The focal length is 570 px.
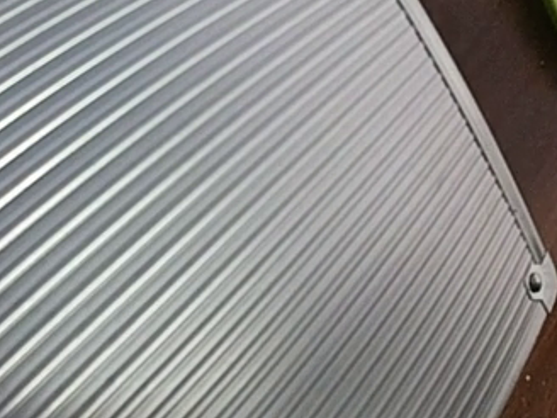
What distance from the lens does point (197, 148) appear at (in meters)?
0.103

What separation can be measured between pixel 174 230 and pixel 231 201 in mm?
13

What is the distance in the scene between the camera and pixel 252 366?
0.334 ft

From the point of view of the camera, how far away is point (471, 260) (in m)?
0.145

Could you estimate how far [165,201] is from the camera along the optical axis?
97mm

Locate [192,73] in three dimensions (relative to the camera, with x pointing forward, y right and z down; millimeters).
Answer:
(104, -16, -25)

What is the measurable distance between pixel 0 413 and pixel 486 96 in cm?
26.6

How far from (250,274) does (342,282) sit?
23 mm

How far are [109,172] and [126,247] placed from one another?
1.3cm

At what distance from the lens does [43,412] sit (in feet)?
0.259

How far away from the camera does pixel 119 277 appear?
3.55 inches

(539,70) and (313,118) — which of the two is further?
(539,70)

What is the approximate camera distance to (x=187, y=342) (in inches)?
3.74

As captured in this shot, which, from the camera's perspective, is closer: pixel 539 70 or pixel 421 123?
pixel 421 123

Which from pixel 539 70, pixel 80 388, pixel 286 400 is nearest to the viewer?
pixel 80 388

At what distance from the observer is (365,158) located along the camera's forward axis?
0.126 meters

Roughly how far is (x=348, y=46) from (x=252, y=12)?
0.086 ft

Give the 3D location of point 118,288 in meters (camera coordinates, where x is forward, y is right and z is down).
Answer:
(0.090, -0.026, 0.013)

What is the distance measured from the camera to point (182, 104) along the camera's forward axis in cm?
10.2

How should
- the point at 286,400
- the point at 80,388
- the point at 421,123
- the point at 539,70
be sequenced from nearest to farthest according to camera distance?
the point at 80,388 → the point at 286,400 → the point at 421,123 → the point at 539,70

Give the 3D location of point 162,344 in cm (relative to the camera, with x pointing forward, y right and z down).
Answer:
(9.2, -1.9, 2.3)

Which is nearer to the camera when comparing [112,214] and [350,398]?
[112,214]

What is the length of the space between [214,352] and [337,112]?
58 mm
